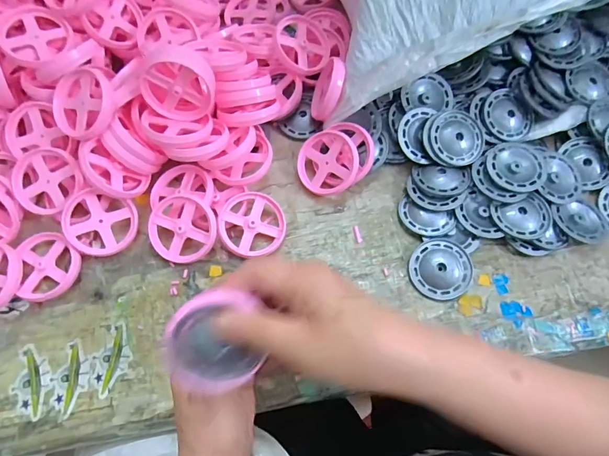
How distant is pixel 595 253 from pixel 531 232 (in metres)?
0.074

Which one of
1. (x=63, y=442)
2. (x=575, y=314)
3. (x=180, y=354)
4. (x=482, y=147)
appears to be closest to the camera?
(x=180, y=354)

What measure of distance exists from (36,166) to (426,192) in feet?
1.260

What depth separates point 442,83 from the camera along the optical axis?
1.398 ft

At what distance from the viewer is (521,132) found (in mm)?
425

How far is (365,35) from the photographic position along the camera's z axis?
14.88 inches

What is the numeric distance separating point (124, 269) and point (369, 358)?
26.6cm

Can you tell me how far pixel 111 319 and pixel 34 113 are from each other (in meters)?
0.217

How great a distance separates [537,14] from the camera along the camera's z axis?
1.134 ft

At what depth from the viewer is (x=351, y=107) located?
389mm

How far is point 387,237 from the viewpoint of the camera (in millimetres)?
396

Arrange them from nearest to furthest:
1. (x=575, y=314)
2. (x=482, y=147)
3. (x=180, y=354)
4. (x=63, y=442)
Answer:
(x=180, y=354) < (x=63, y=442) < (x=575, y=314) < (x=482, y=147)

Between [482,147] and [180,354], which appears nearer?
[180,354]

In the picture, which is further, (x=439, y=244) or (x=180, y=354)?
(x=439, y=244)

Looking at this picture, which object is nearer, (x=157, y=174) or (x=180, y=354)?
(x=180, y=354)

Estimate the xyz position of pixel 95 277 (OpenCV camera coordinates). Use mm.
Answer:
(-199, 48, 376)

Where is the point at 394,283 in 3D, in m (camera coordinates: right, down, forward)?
(0.085, 0.053, 0.374)

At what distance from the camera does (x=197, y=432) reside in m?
0.273

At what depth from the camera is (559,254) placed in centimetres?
38.8

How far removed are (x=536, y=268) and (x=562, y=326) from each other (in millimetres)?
57

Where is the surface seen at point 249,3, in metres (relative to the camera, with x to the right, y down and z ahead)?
(-0.069, -0.282, 0.496)

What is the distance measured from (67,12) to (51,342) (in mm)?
322

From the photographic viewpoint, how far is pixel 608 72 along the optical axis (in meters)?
0.445
